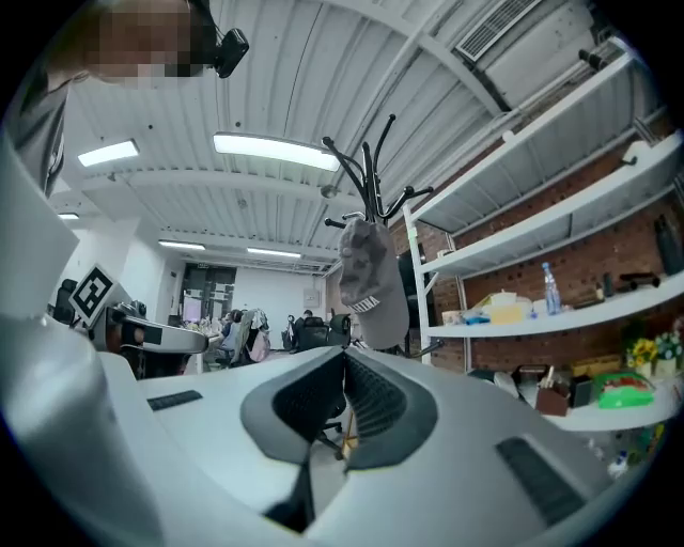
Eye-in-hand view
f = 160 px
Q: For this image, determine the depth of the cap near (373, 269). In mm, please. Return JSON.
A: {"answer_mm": 299}
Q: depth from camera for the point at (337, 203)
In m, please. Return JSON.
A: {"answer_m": 2.233}
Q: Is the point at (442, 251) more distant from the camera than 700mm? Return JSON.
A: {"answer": true}
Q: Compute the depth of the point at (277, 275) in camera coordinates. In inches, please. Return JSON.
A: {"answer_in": 182.4}
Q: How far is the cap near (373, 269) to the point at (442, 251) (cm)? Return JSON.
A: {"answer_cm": 103.1}
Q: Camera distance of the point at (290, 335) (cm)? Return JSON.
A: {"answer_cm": 328.9}
